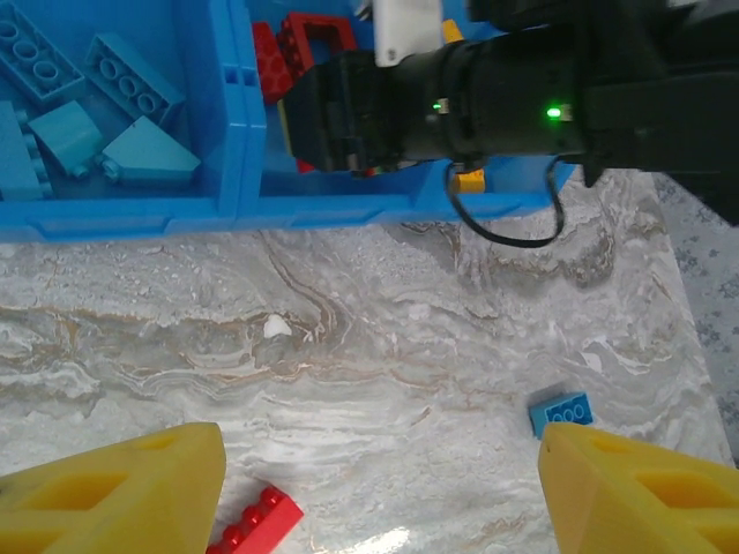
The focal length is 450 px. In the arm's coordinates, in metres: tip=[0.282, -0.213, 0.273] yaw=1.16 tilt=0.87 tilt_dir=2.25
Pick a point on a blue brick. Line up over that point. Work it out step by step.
Blue brick: pixel (570, 409)
Spot straight below the gripper: (203, 424)
Gap right in the image ≈ 0.341 m
Gap up in the image ≈ 0.012 m
Image right, in the arm's axes = (cos(yaw), sin(yaw)) = (cos(1.16), sin(1.16)) = (0.399, 0.917)
Image up, in the arm's axes = (-sin(yaw), cos(yaw)) = (-0.917, 0.399)
Move = gap right × image right + gap up × image up = 0.341 × (0.399, 0.917) + 0.012 × (-0.917, 0.399) = (0.125, 0.317) m
New position = tip + move = (0.282, -0.213) + (0.125, 0.317) = (0.407, 0.104) m
Distance to move = √(0.125² + 0.317²) = 0.341 m
Lined up already (within 0.02 m)? 0.341 ≥ 0.02, so no
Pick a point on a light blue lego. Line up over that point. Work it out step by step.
Light blue lego: pixel (124, 75)
Spot straight below the gripper: (203, 424)
Gap right in the image ≈ -0.084 m
Gap up in the image ≈ 0.232 m
Image right, in the arm's axes = (cos(yaw), sin(yaw)) = (cos(1.16), sin(1.16)) = (0.399, 0.917)
Image up, in the arm's axes = (-sin(yaw), cos(yaw)) = (-0.917, 0.399)
Move = gap right × image right + gap up × image up = -0.084 × (0.399, 0.917) + 0.232 × (-0.917, 0.399) = (-0.246, 0.016) m
New position = tip + move = (0.282, -0.213) + (-0.246, 0.016) = (0.036, -0.197) m
Distance to move = √((-0.246)² + 0.016²) = 0.247 m
Lined up already (within 0.02 m)? 0.247 ≥ 0.02, so no
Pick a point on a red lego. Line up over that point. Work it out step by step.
Red lego: pixel (266, 524)
Spot straight below the gripper: (203, 424)
Gap right in the image ≈ 0.040 m
Gap up in the image ≈ -0.061 m
Image right, in the arm's axes = (cos(yaw), sin(yaw)) = (cos(1.16), sin(1.16)) = (0.399, 0.917)
Image up, in the arm's axes = (-sin(yaw), cos(yaw)) = (-0.917, 0.399)
Move = gap right × image right + gap up × image up = 0.040 × (0.399, 0.917) + (-0.061) × (-0.917, 0.399) = (0.072, 0.012) m
New position = tip + move = (0.282, -0.213) + (0.072, 0.012) = (0.354, -0.201) m
Distance to move = √(0.072² + 0.012²) = 0.073 m
Lined up already (within 0.02 m)? 0.073 ≥ 0.02, so no
